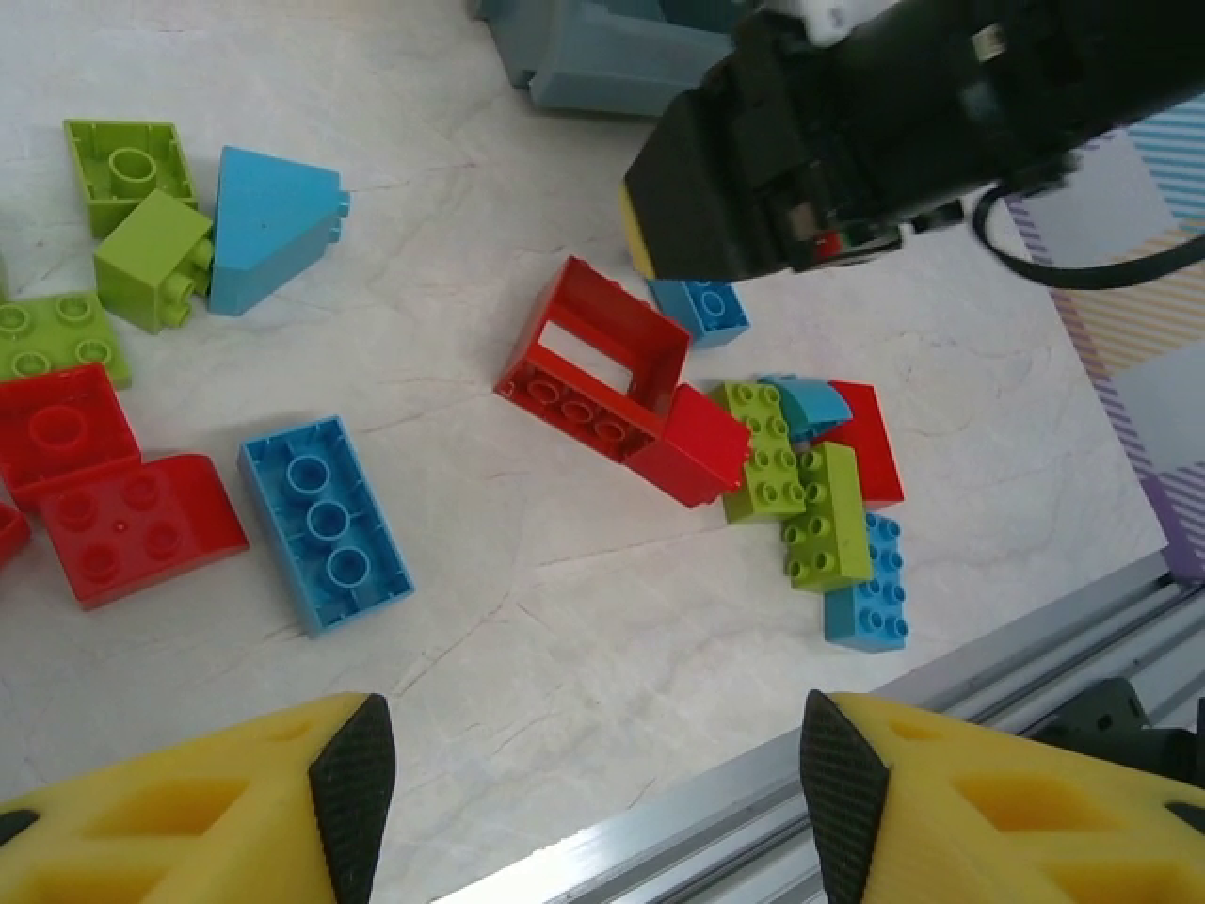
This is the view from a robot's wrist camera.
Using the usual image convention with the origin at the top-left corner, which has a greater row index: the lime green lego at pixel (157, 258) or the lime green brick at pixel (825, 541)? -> the lime green brick
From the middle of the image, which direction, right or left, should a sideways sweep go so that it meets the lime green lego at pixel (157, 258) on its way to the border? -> left
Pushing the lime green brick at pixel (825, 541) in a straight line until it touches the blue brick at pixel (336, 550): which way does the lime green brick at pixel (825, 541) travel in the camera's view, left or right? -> left
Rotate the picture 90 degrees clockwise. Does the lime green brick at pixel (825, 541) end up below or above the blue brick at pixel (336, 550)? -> below
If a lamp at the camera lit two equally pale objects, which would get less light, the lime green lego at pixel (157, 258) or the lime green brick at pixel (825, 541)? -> the lime green brick
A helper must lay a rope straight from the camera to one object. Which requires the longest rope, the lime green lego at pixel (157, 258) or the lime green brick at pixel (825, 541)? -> the lime green brick
